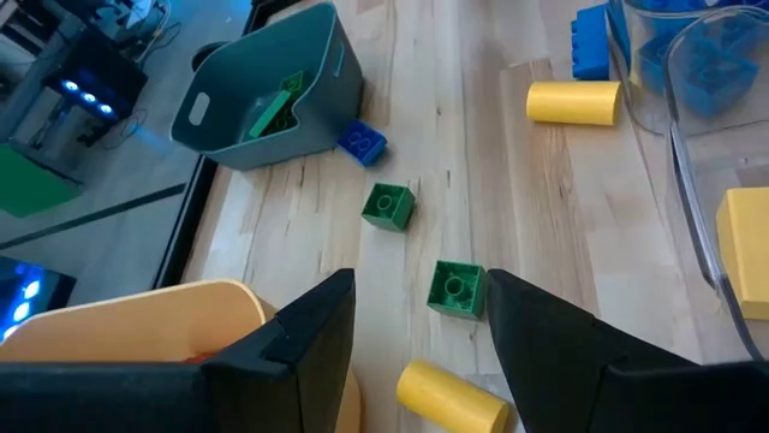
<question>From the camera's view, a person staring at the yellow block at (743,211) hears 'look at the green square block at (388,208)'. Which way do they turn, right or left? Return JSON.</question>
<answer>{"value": "left"}</answer>
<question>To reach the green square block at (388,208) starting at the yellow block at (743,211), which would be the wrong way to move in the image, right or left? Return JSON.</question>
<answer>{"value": "right"}</answer>
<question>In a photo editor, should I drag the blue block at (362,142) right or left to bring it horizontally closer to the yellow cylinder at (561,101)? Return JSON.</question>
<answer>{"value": "right"}</answer>
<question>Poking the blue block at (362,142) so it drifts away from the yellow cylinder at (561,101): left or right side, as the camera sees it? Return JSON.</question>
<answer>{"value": "right"}</answer>
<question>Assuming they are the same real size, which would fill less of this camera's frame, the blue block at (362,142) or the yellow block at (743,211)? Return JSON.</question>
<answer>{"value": "the blue block"}</answer>
